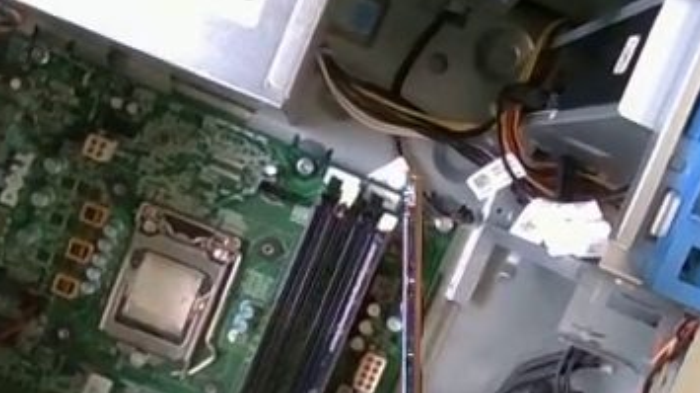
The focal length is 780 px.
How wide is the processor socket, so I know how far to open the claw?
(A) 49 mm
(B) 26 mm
A
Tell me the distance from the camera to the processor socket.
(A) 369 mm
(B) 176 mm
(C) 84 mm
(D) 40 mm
A
